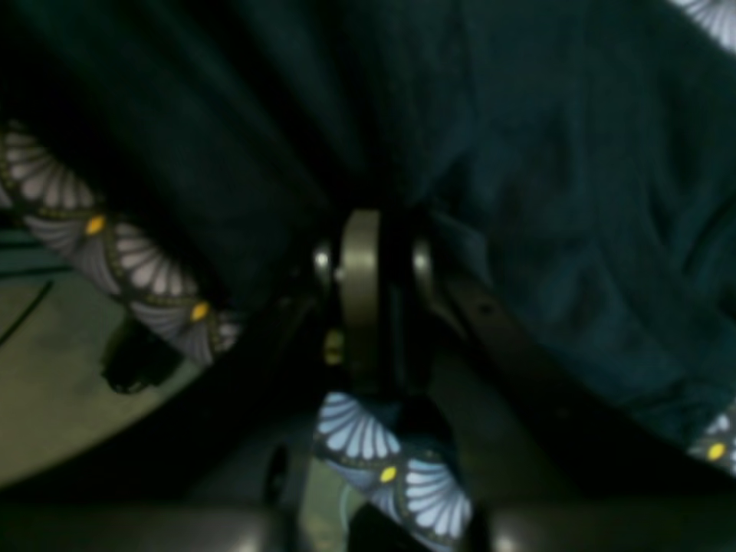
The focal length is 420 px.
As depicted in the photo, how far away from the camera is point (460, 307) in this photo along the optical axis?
80mm

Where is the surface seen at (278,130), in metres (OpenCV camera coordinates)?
(-0.023, -0.039, 0.113)

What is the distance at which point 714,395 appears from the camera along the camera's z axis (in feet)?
0.395

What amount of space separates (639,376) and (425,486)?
0.071 metres

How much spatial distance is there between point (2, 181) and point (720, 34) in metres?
0.209

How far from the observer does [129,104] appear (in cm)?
11.9

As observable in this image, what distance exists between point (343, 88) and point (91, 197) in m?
0.080

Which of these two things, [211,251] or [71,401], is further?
[71,401]

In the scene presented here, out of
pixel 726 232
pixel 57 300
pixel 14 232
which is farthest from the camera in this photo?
pixel 57 300

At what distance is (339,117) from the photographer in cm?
11.0

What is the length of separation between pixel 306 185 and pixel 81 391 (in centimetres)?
95.3

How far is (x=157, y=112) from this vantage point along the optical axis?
0.119 m

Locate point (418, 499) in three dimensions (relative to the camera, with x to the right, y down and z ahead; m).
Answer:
(0.016, 0.070, 0.131)

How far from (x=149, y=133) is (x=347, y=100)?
0.056 metres

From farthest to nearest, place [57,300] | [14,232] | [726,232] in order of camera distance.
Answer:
1. [57,300]
2. [14,232]
3. [726,232]

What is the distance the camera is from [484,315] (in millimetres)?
77

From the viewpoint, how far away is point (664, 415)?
0.385 ft

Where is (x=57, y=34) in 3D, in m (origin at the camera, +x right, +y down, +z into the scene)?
(-0.084, -0.066, 0.117)

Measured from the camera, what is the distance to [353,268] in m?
0.098

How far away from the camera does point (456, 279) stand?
87mm

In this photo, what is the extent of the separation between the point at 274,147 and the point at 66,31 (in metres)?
0.066

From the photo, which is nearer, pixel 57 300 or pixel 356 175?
pixel 356 175
